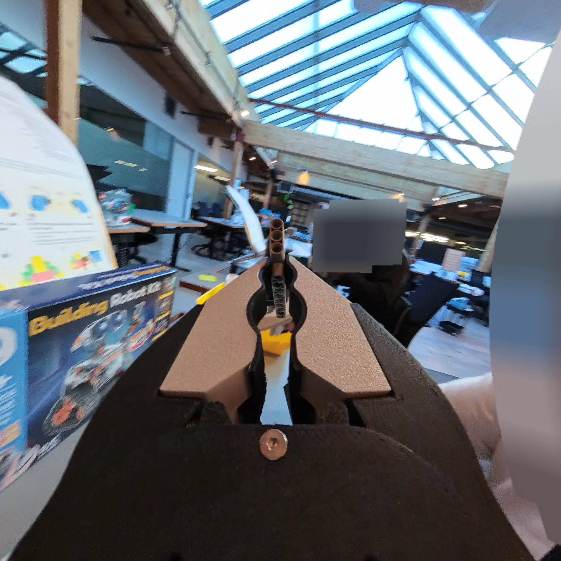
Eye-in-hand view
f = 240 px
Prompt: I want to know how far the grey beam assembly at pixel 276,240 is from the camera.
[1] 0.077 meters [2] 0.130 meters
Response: [2] 0.130 meters

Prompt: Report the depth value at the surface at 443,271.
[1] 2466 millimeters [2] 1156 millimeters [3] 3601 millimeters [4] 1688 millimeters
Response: [3] 3601 millimeters

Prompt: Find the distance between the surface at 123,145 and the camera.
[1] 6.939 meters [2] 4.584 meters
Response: [2] 4.584 meters

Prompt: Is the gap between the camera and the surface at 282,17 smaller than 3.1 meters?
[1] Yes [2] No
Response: [2] No

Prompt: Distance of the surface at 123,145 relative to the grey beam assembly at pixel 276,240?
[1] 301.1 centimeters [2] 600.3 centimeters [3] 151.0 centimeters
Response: [2] 600.3 centimeters

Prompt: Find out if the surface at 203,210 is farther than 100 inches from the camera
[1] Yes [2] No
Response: [1] Yes

